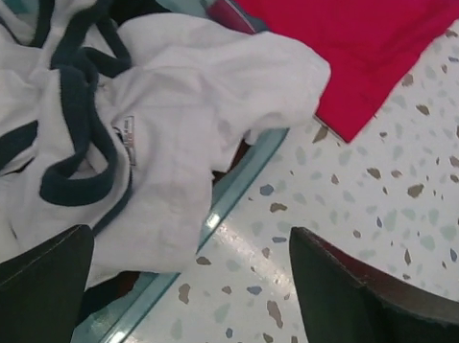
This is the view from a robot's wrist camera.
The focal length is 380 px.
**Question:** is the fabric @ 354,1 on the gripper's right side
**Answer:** Yes.

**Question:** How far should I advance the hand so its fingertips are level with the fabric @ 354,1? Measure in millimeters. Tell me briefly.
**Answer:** 355mm.

